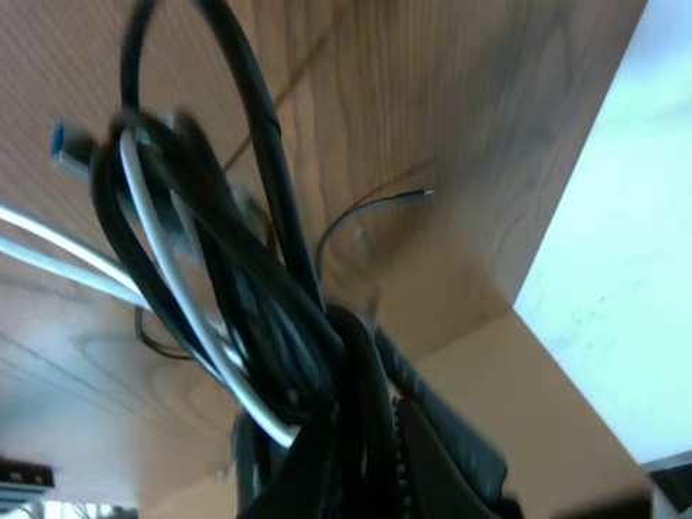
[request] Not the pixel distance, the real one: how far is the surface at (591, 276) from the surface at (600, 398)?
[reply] ~283 mm
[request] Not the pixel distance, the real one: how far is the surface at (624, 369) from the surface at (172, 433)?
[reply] ~672 mm
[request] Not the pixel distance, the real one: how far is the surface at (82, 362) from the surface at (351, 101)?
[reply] ~329 mm
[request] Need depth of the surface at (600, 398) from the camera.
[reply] ~807 mm
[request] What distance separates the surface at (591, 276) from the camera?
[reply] ~661 mm
